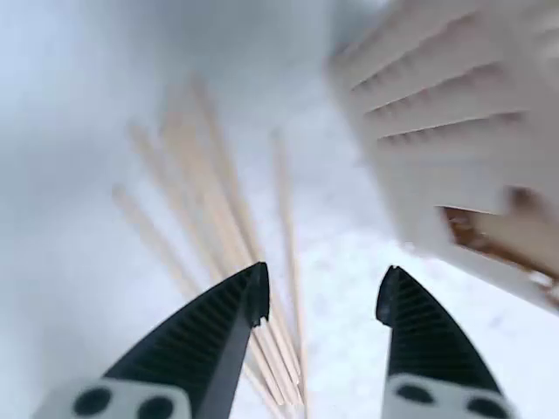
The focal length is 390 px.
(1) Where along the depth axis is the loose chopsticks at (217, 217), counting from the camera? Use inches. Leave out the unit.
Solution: 9.1
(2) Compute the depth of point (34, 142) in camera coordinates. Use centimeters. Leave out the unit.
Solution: 21.2
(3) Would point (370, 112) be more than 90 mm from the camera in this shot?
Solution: Yes.
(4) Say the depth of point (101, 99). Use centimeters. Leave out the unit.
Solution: 21.6
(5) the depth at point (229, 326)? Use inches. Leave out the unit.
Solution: 3.9
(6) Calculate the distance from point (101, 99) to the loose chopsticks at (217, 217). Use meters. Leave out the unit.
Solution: 0.090
